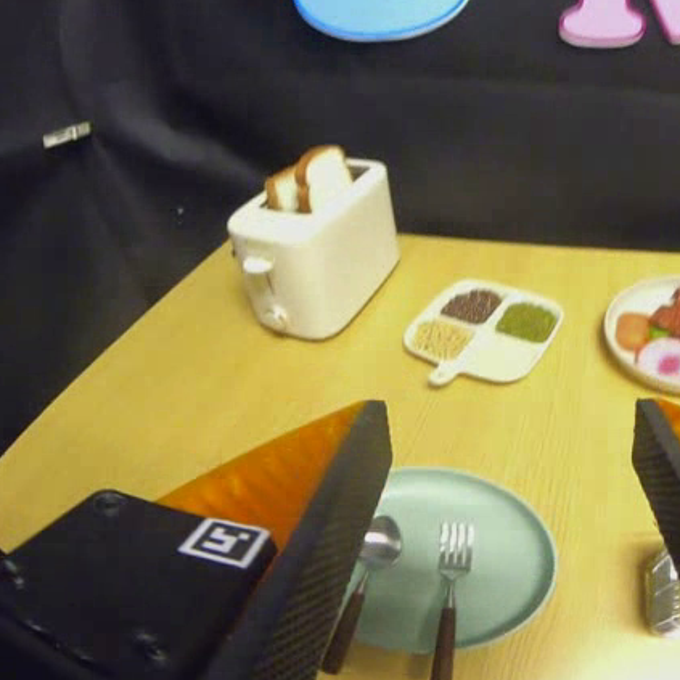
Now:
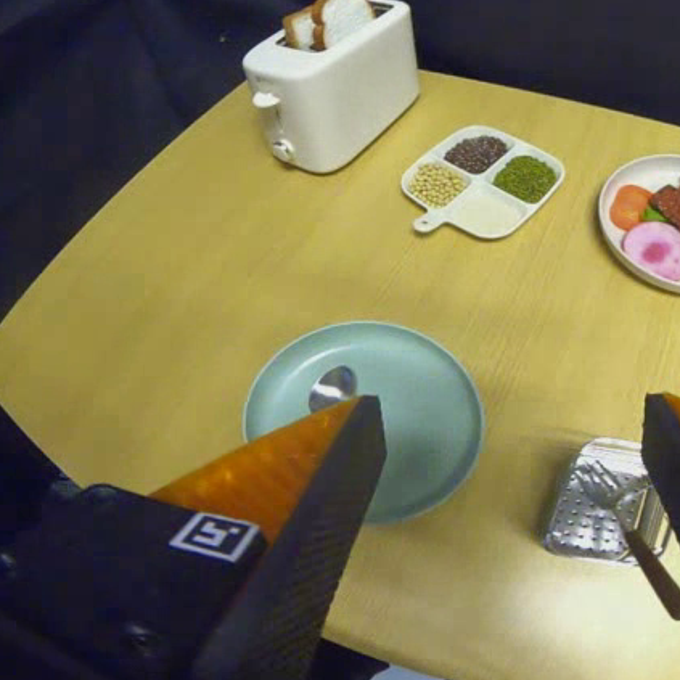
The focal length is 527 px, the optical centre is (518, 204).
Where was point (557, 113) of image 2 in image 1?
[539, 259]
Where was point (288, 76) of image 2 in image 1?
[280, 239]
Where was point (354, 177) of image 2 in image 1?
[352, 340]
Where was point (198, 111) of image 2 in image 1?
[167, 285]
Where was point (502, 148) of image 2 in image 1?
[496, 298]
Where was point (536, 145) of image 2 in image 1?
[528, 291]
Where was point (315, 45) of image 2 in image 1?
[301, 208]
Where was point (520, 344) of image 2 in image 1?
[570, 471]
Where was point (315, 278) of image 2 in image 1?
hidden
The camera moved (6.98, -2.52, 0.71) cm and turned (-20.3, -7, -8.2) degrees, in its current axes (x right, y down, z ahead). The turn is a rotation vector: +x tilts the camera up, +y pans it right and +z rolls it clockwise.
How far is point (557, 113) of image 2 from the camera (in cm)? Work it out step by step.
In image 1: (539, 259)
Lens distortion: too large to triangulate
Estimated depth: about 73.3 cm
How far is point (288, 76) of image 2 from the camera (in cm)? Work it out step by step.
In image 1: (280, 239)
Lens distortion: too large to triangulate
Estimated depth: about 51.0 cm
